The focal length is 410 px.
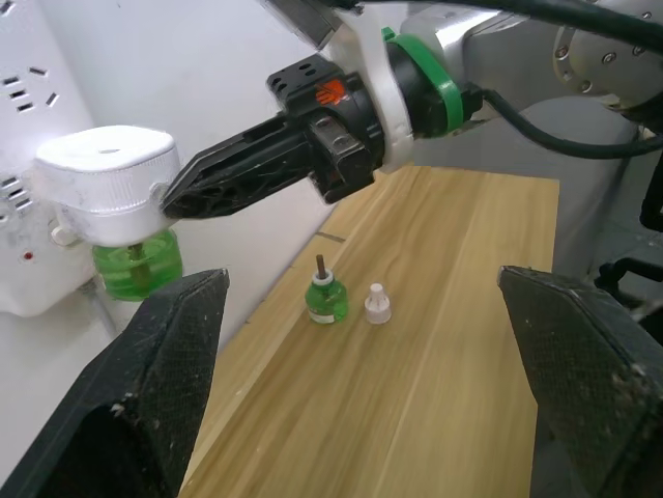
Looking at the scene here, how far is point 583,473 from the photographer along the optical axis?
0.229 feet

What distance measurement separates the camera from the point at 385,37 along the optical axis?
201 mm

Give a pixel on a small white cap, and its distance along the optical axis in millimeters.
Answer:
(376, 304), 422 millimeters

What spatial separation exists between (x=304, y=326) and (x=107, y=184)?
0.959ft

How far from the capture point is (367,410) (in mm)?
350

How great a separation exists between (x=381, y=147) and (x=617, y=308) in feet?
0.427

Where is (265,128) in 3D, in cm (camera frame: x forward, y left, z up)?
(18.8, 2.8, 5.3)

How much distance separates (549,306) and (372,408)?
297 millimetres

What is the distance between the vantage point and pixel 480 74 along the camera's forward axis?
7.63 inches

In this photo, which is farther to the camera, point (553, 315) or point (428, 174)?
point (428, 174)

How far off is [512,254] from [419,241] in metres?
0.110

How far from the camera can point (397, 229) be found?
1.788ft

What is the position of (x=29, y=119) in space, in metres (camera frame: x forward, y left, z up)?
(0.198, 0.144, 0.060)

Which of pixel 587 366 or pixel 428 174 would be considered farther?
pixel 428 174

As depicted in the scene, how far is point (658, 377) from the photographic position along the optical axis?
0.192 ft

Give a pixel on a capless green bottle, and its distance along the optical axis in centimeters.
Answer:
(321, 295), 42.2 centimeters

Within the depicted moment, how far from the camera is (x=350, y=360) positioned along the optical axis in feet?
1.294

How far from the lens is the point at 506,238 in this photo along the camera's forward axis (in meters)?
0.500
